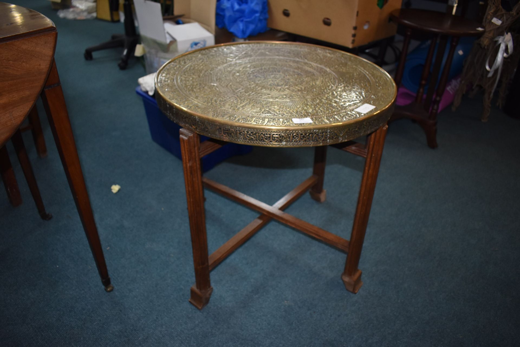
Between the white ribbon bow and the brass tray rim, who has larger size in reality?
brass tray rim
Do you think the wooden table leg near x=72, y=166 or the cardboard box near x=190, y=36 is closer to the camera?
wooden table leg
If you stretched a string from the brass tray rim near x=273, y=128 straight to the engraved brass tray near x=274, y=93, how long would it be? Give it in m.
0.17
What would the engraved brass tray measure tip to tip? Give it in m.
0.58
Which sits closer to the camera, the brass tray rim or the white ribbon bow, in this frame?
brass tray rim
